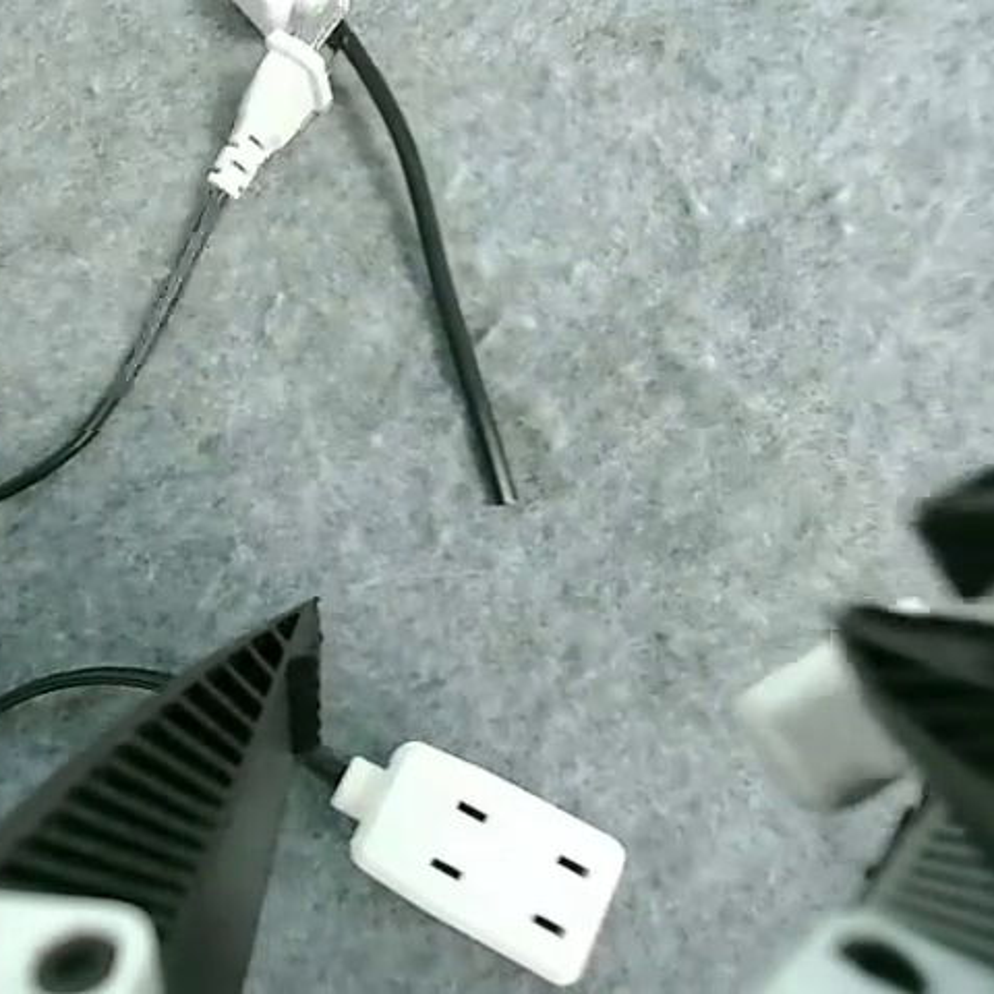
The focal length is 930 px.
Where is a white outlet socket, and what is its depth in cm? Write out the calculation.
Location: (485, 858)
Edge pixels: (341, 781), (602, 921)
Span in pixels = √((602 - 341)² + (921 - 781)²) = 296 px
True span ≈ 5.6 cm
Depth = focal length · true span / span in pixels = 930 · 5.6 / 296 = 17.6 cm
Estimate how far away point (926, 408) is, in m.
0.212
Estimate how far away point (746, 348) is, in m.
0.218
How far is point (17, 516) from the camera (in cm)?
21.9
